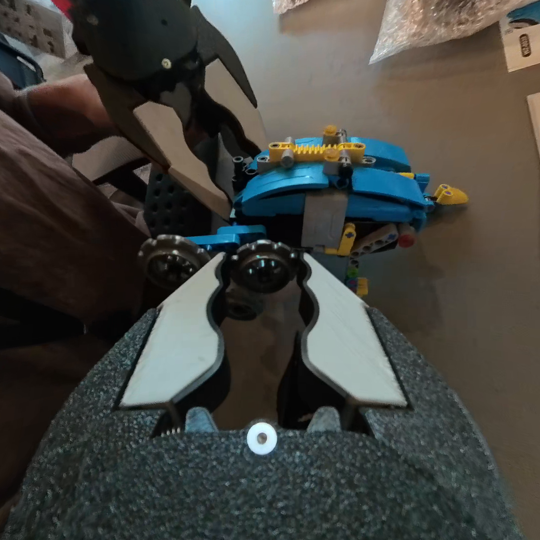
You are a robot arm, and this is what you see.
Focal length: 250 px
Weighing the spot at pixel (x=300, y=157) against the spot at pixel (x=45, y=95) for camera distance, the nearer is the spot at pixel (x=300, y=157).
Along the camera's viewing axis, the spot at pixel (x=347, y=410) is 6 cm out.
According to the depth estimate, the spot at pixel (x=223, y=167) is 31 cm from the camera.
